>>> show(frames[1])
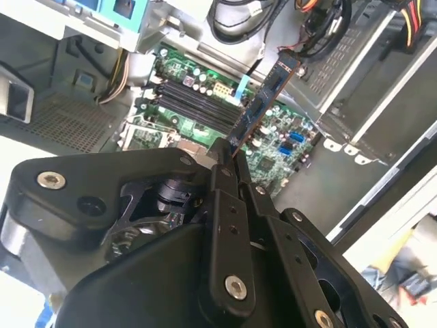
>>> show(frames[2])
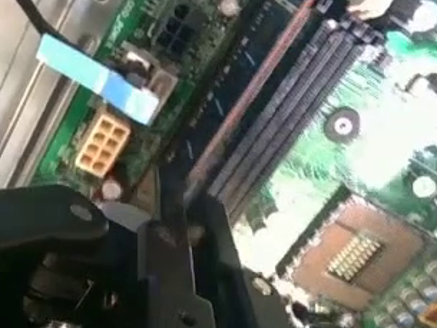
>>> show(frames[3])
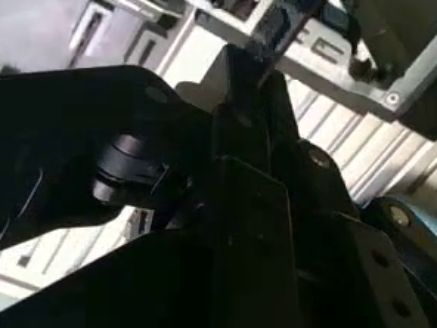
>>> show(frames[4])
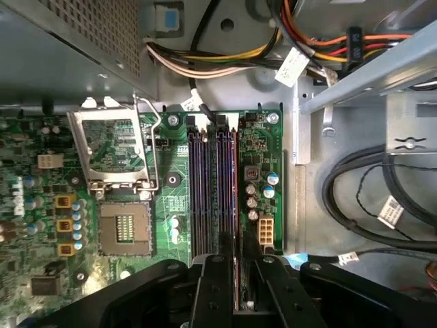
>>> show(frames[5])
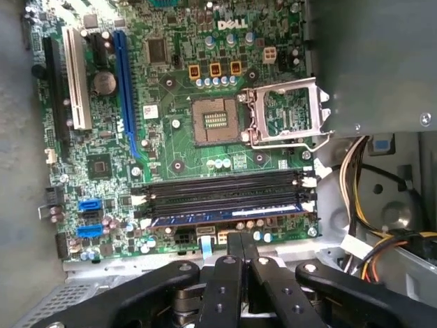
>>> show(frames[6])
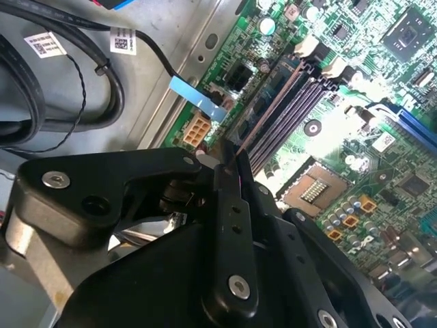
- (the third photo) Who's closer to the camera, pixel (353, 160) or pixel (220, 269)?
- pixel (220, 269)
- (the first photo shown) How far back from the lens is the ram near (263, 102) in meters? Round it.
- about 0.14 metres
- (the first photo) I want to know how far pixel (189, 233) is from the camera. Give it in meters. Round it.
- about 0.08 metres
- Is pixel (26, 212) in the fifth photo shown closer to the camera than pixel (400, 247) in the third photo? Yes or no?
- no
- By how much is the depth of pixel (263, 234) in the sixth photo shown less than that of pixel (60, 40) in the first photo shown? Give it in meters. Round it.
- 0.22 metres
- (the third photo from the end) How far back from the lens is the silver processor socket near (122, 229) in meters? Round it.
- about 0.20 metres
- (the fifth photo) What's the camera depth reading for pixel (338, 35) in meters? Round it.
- about 0.20 metres
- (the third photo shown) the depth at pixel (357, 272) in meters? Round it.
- about 0.09 metres
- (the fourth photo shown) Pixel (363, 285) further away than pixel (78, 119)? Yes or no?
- no
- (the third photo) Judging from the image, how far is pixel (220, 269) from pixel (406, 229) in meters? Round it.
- about 0.05 metres
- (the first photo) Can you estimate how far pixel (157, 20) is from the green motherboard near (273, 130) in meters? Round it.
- about 0.21 metres
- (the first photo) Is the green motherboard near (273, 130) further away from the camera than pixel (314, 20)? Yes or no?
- yes
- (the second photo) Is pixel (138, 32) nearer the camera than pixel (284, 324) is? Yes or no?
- no
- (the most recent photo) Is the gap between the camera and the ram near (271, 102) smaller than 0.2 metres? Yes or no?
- yes
